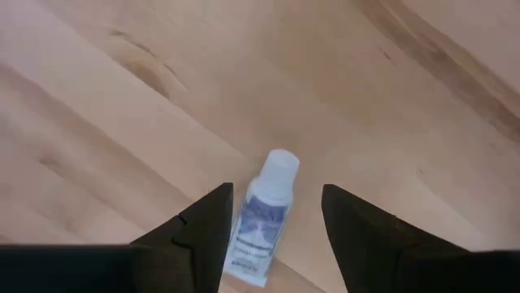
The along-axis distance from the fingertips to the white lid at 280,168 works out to 0.028 m.
